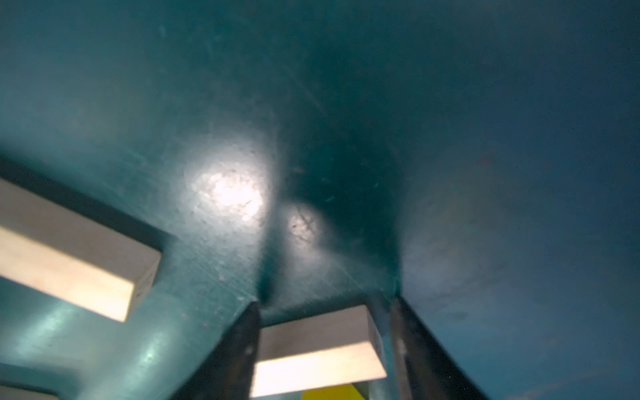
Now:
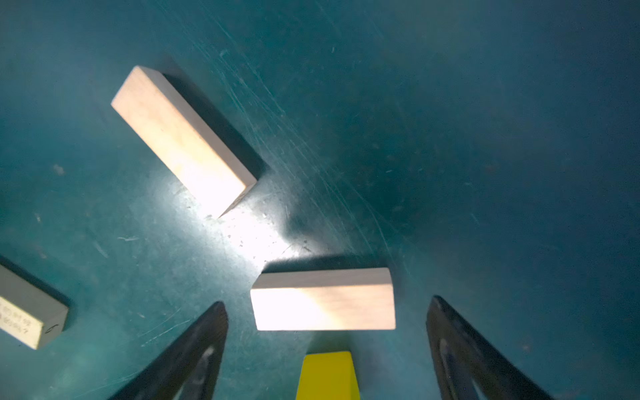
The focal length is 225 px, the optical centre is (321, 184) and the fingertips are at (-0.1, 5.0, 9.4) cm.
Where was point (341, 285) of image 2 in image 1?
[312, 350]
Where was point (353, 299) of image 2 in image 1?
[328, 361]
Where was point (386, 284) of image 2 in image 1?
[361, 343]
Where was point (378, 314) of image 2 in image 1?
[363, 368]
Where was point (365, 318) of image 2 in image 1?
[349, 373]
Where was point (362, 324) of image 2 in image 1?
[347, 379]
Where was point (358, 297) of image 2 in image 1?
[334, 358]
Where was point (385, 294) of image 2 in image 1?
[364, 351]
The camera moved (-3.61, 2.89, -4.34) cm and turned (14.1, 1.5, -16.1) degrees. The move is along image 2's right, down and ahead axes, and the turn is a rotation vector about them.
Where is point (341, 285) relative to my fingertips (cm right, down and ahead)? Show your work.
Match in image 1: (312, 350)
Lens distortion: small
Corrected for the turn = (312, 350) rotated by (-14.1, -1.5, 16.1) degrees = (236, 444)
Parallax in y = 444 - 285 = 159 px
Pixels from centre = 444 - 184 = 260 px
Depth = (focal length * move down - pixels from centre * move ahead) / parallax = (225 * 2.89 - 260 * (-4.34)) / 159 = (650.25 - (-1128.4)) / 159 = 1778.65 / 159 = 11.2 cm
Right of the camera ≈ 1.0 cm
Down from the camera ≈ 4.7 cm
Offset = (right, down, depth) - fingertips = (1.0, 4.7, 11.2) - (-0.1, 5.0, 9.4) = (1.1, -0.3, 1.8) cm
Is that point where the fingertips would close? no
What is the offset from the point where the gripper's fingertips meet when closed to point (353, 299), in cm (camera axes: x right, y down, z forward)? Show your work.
Match in image 1: (328, 361)
Lens distortion: small
Corrected for the turn = (328, 361) rotated by (-14.1, -1.5, 16.1) degrees = (251, 467)
Parallax in y = 467 - 299 = 168 px
Pixels from centre = 467 - 184 = 283 px
Depth = (focal length * move down - pixels from centre * move ahead) / parallax = (225 * 2.89 - 283 * (-4.34)) / 168 = (650.25 - (-1228.22)) / 168 = 1878.47 / 168 = 11.2 cm
Right of the camera ≈ 1.6 cm
Down from the camera ≈ 5.4 cm
Offset = (right, down, depth) - fingertips = (1.6, 5.4, 11.2) - (-0.1, 5.0, 9.4) = (1.7, 0.4, 1.8) cm
Is that point where the fingertips would close? maybe
